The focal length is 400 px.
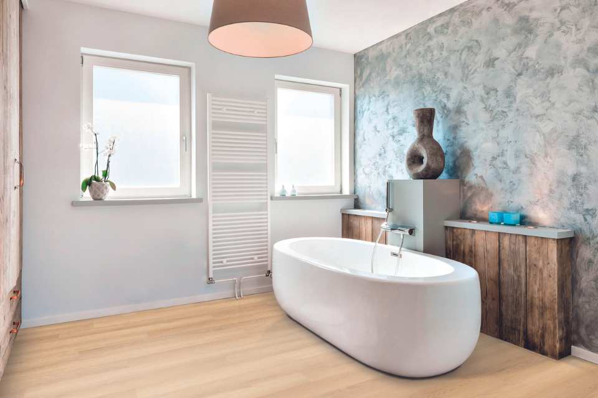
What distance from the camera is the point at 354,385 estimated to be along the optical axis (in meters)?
2.03

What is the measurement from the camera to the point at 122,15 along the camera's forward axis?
3141 millimetres

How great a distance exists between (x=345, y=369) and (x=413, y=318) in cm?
52

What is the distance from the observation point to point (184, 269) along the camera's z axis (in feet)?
11.2

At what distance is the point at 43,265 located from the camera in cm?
290

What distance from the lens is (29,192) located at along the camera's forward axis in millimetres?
2863

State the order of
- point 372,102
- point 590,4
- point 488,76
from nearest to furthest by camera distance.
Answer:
point 590,4 < point 488,76 < point 372,102

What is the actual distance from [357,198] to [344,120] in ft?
2.78

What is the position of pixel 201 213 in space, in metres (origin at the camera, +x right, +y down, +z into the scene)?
(-0.85, 0.13, 3.46)

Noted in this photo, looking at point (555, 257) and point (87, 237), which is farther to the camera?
point (87, 237)

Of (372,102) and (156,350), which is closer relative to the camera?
(156,350)

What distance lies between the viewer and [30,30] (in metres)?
2.86

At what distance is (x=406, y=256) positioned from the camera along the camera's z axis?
293 cm

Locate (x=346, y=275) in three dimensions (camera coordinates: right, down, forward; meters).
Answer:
(0.27, 0.44, 2.25)

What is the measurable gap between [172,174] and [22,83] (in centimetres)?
125

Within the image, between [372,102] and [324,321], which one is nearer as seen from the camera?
[324,321]

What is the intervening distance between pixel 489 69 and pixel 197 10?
2236 mm

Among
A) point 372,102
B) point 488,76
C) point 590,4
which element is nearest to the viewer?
point 590,4

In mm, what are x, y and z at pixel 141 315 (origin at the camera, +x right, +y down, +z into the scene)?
(-1236, 918, 3127)

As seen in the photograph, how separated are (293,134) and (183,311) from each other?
2.01 metres

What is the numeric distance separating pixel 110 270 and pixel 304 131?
88.6 inches

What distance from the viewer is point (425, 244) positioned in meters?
2.95

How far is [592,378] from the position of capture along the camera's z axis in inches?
83.2
